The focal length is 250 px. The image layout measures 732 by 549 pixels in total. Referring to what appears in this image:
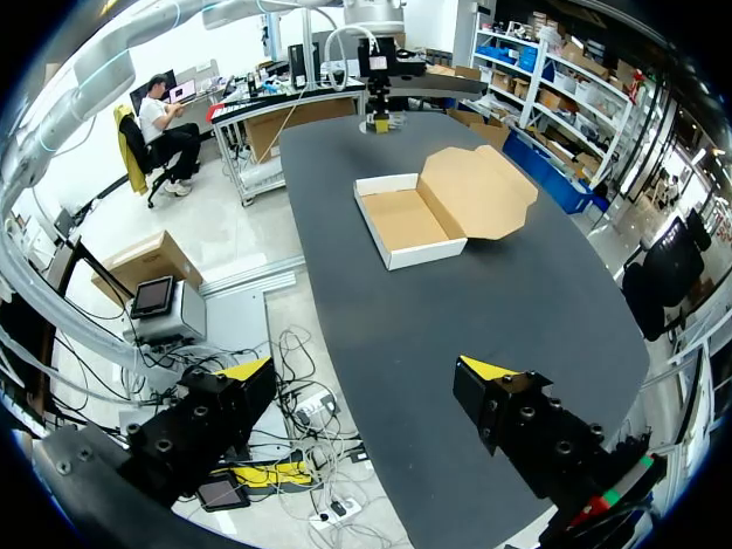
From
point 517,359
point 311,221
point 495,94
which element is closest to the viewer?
point 517,359

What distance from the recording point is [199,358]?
869mm

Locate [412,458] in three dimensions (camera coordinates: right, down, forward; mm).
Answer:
(57, 226, 238)

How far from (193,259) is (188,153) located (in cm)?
122.9

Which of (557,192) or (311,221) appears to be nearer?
(311,221)

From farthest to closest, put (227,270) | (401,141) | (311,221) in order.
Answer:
(227,270) → (401,141) → (311,221)

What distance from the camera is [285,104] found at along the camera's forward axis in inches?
44.90

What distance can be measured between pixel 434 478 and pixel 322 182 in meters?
0.587

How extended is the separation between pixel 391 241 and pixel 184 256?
1.206m

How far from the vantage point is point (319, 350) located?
1.058 meters

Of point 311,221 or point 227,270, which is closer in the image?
point 311,221

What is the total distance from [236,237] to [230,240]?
0.046m

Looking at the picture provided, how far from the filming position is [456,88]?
5.724ft

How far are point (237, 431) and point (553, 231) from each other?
66.7 cm

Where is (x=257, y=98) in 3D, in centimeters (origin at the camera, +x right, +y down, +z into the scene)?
(-64.4, -104.5, 108.7)

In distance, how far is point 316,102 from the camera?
4.334 ft

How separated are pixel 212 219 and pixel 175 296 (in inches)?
37.60

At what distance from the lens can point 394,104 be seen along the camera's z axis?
2.237 m

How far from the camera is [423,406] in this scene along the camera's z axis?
10.89 inches

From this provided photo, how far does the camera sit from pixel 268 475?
692mm

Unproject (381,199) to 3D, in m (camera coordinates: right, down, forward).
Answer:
(0.032, -0.155, 0.494)

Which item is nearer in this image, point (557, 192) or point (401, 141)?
point (401, 141)

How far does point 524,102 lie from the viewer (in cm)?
191.8
